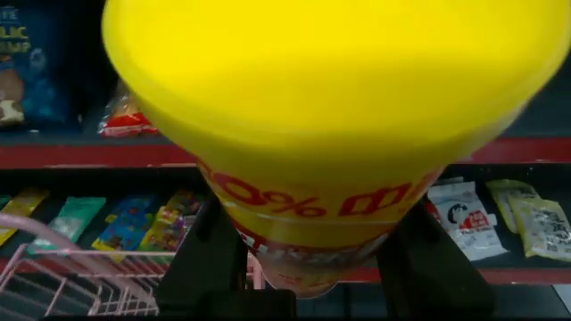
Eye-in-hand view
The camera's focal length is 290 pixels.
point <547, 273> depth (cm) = 72.6
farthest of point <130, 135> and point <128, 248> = point <128, 248>
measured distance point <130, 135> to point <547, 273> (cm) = 101.3
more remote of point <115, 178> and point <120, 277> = point <115, 178>
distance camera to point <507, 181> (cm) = 90.2
